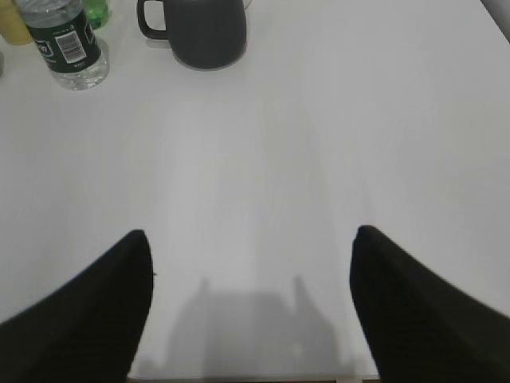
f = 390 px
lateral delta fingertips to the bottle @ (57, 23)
left by 17.2 cm
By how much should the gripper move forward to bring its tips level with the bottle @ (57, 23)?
28.9 cm
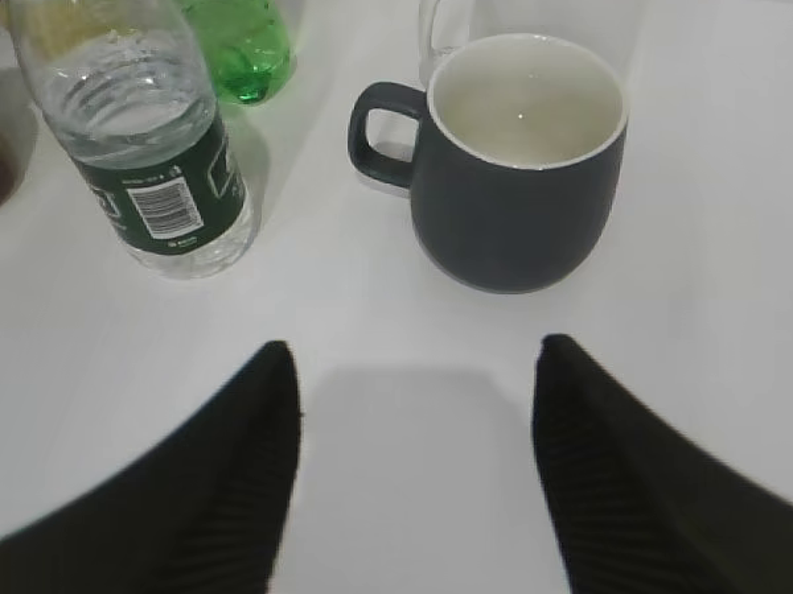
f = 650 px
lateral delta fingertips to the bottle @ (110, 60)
left by 9.3 cm
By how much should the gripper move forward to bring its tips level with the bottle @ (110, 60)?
11.2 cm
